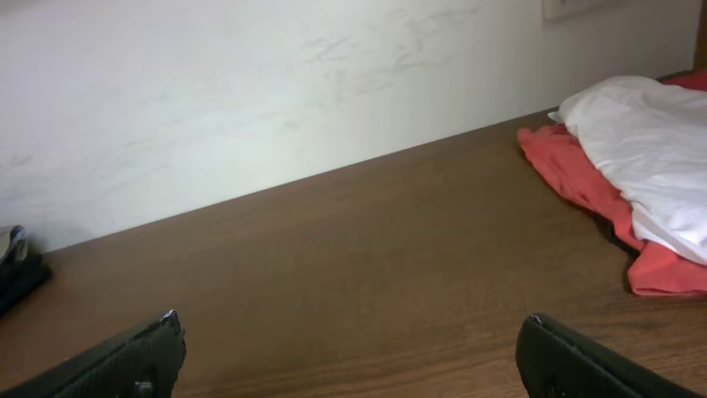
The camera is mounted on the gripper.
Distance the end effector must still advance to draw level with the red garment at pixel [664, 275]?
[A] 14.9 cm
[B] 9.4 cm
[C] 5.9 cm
[A] 14.9 cm

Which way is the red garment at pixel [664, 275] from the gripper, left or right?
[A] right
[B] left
[A] right

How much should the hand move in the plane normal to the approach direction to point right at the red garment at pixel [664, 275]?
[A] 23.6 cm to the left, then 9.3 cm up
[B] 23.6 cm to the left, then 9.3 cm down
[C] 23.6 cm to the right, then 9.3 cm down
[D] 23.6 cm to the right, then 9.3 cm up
[C] 23.6 cm to the right, then 9.3 cm down

